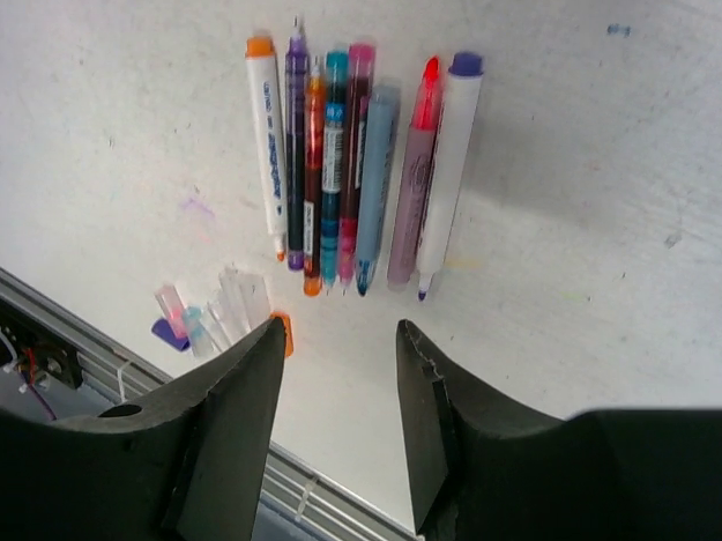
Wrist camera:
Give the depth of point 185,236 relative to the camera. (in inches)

11.4 in

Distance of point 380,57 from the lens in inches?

7.2 in

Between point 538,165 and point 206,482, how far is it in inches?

6.3 in

